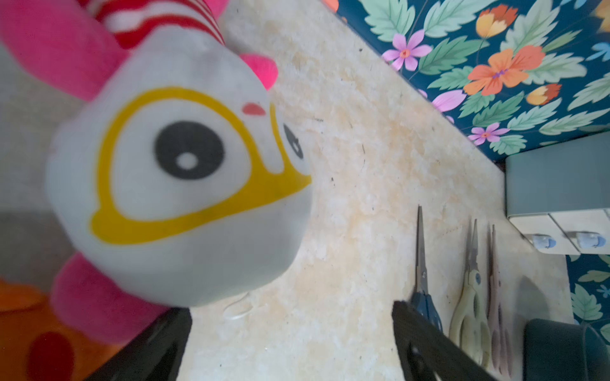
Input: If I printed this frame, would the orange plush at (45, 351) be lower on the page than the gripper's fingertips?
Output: Yep.
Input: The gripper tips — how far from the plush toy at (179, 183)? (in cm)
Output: 7
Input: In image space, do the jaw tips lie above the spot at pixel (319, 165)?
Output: Nope.
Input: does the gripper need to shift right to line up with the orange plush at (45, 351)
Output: Nope.
